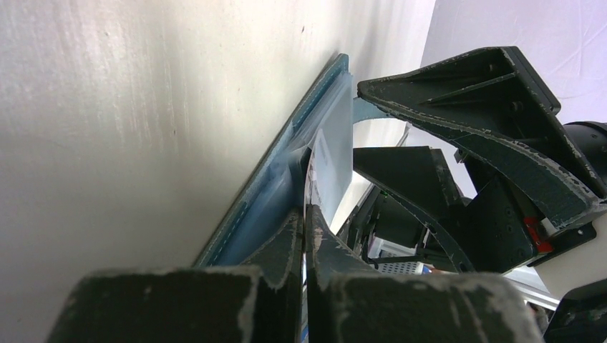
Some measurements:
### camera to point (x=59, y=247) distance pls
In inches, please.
2.4

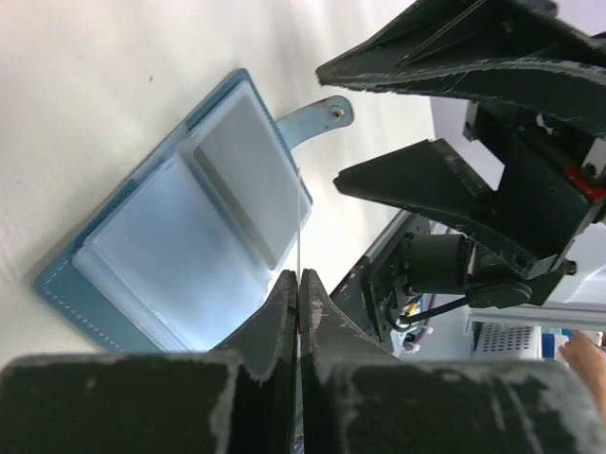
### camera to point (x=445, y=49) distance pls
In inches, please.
6.9

